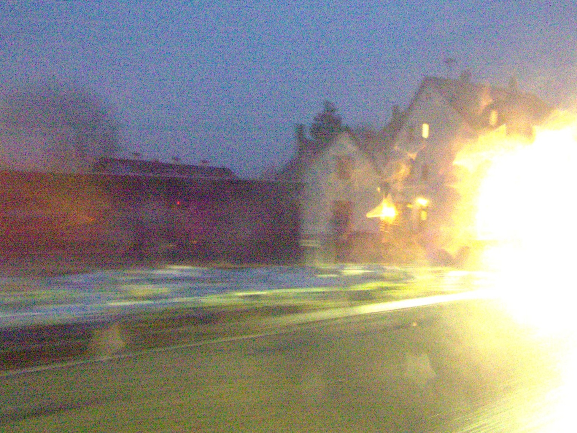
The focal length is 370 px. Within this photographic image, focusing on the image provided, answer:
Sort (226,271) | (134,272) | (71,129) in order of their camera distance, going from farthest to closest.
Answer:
(71,129) → (226,271) → (134,272)

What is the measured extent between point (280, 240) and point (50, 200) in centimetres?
1509

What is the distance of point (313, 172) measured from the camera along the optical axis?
26199 mm

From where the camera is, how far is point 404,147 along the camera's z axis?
38.5 meters

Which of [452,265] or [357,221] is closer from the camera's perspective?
[452,265]

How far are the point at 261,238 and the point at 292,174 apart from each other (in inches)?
196

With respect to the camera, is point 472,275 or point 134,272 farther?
point 134,272

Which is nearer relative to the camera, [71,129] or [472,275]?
[472,275]

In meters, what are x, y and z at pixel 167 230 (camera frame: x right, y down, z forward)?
(-7.74, 0.89, 24.21)

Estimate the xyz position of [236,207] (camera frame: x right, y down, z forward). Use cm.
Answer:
(-349, -60, 2513)

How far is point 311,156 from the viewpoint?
26717 mm

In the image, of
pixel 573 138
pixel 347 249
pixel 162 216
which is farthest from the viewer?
pixel 573 138

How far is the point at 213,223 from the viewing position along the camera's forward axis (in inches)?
976

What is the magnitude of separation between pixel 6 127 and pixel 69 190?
10.5 m

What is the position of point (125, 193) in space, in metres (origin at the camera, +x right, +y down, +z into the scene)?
(-10.07, -1.39, 23.39)

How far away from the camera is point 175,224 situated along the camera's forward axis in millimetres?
24382

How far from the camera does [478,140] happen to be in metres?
29.9

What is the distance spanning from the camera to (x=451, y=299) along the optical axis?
765cm

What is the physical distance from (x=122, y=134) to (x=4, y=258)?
19029mm

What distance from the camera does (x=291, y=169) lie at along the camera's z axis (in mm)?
29122

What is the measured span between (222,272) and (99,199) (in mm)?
15144

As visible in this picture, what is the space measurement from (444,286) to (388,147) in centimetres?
3484

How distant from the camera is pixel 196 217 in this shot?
80.3 ft
